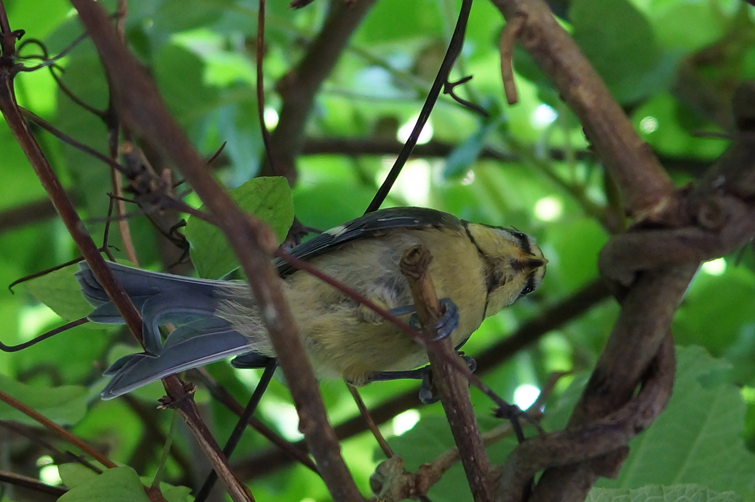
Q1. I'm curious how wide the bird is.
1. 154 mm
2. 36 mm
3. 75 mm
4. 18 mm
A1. 2. 36 mm

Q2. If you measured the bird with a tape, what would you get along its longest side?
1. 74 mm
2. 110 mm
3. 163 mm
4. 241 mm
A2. 2. 110 mm

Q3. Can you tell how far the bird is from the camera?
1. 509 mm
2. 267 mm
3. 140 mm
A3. 2. 267 mm

